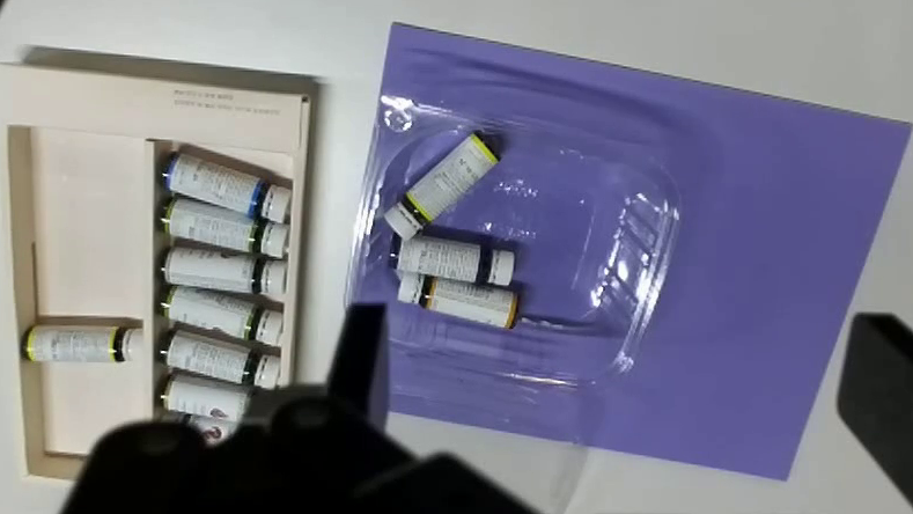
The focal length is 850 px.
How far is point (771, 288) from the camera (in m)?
0.567
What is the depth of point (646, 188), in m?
0.544
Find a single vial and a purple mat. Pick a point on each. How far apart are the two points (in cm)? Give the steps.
Single vial: pixel (74, 344), depth ≈ 55.7 cm
Purple mat: pixel (770, 227), depth ≈ 55.3 cm
Offset in the image plane ≈ 46.1 cm
Depth offset = 55.7 - 55.3 = 0.4 cm
Straight-line distance = √(offset in the image plane² + depth offset²) = √(46.1² + 0.4²) = 46.1 cm
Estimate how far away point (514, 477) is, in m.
0.611
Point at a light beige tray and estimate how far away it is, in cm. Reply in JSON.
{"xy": [140, 97], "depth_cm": 50.2}
